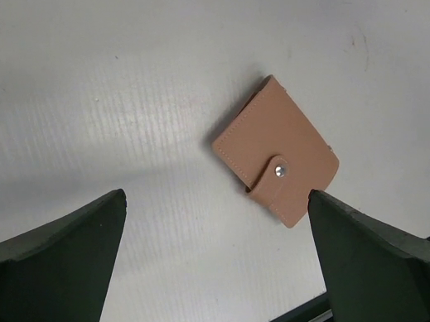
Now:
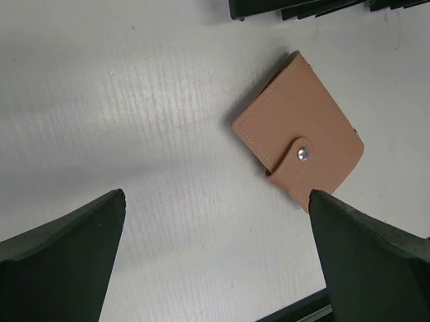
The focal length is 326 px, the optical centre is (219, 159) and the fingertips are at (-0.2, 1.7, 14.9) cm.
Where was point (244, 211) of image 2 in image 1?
[226, 227]
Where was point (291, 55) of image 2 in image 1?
[265, 79]
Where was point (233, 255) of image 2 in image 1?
[216, 270]
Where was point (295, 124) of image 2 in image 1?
[272, 143]
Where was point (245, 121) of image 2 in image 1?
[224, 141]
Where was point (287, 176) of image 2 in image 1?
[266, 192]
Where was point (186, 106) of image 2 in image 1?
[168, 128]
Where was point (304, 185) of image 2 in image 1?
[282, 201]
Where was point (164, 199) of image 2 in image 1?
[148, 217]
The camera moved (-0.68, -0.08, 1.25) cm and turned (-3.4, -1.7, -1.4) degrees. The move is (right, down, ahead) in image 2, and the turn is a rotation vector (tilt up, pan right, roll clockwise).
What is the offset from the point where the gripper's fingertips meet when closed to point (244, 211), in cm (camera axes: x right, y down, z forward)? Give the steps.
In image 1: (226, 227)
Lens distortion: small
Corrected for the turn = (226, 227) rotated by (3.4, 1.7, 1.4) degrees = (234, 207)
Parallax in x = 234 - 244 = -10 px
Pixels from centre = 234 - 219 = 15 px
Depth = (focal length * move right - pixels from centre * move ahead) / parallax = (326 * (-0.68) - 15 * 1.25) / (-10) = (-221.68 - 18.75) / (-10) = -240.43 / (-10) = 24.0 cm
Right of the camera = (x - centre x) * depth / focal length = (244 - 219) * 24.0 / 326 = 1.8 cm
Down from the camera = (y - centre y) * depth / focal length = (211 - 159) * 24.0 / 326 = 3.8 cm
Offset = (right, down, depth) - fingertips = (1.8, 3.8, 24.0) - (-0.2, 1.7, 14.9) = (2.0, 2.1, 9.1) cm
If I closed now, would that point be between the fingertips? no
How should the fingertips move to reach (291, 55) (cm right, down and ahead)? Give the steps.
In image 1: (265, 79)
Lens distortion: small
Corrected for the turn = (265, 79) rotated by (3.4, 1.7, 1.4) degrees = (278, 59)
Parallax in x = 278 - 291 = -13 px
Pixels from centre = 278 - 219 = 59 px
Depth = (focal length * move right - pixels from centre * move ahead) / parallax = (326 * (-0.68) - 59 * 1.25) / (-13) = (-221.68 - 73.75) / (-13) = -295.43 / (-13) = 22.7 cm
Right of the camera = (x - centre x) * depth / focal length = (291 - 219) * 22.7 / 326 = 5.0 cm
Down from the camera = (y - centre y) * depth / focal length = (55 - 159) * 22.7 / 326 = -7.2 cm
Offset = (right, down, depth) - fingertips = (5.0, -7.2, 22.7) - (-0.2, 1.7, 14.9) = (5.2, -8.9, 7.8) cm
If I closed now, would that point be between the fingertips? no
